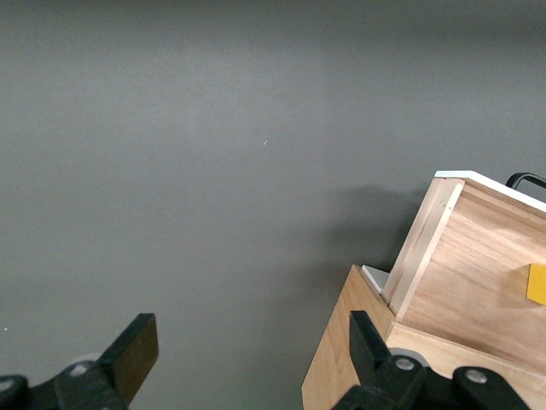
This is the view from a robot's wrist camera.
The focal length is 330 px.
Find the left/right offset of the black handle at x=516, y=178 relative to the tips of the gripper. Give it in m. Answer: 0.304 m right
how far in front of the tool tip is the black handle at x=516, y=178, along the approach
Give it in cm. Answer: Roughly 24.4 cm
